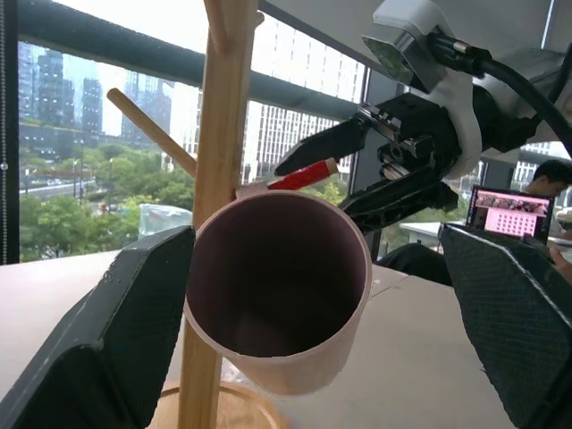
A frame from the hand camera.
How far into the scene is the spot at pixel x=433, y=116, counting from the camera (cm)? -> 21.4 cm
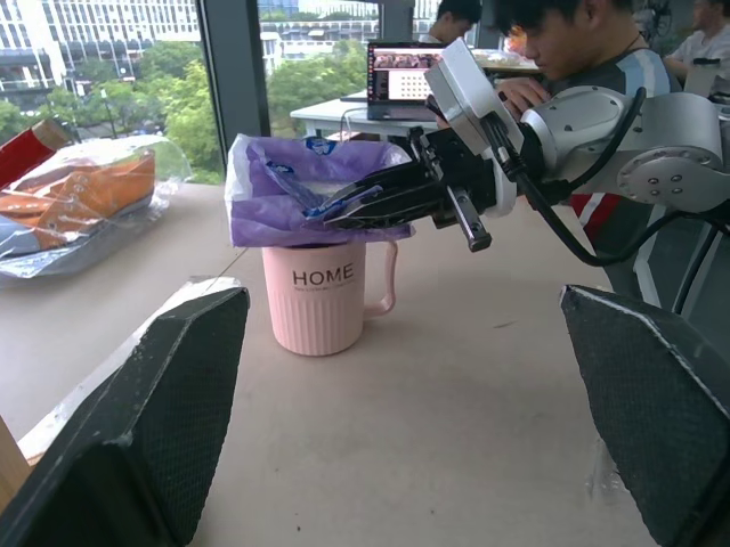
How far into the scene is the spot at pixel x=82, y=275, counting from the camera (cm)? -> 46.2 cm
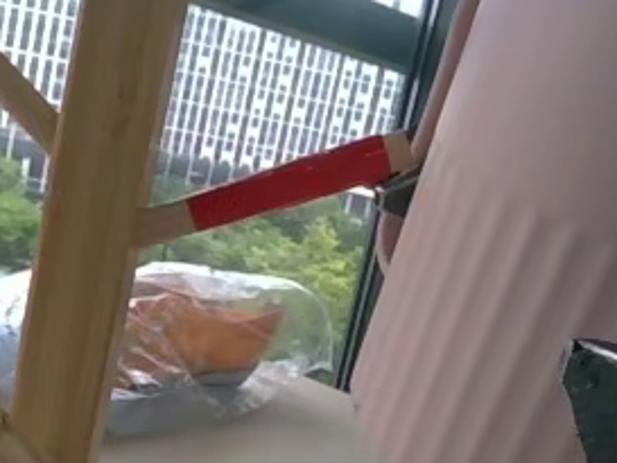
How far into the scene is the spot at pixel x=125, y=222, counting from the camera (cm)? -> 19.1 cm
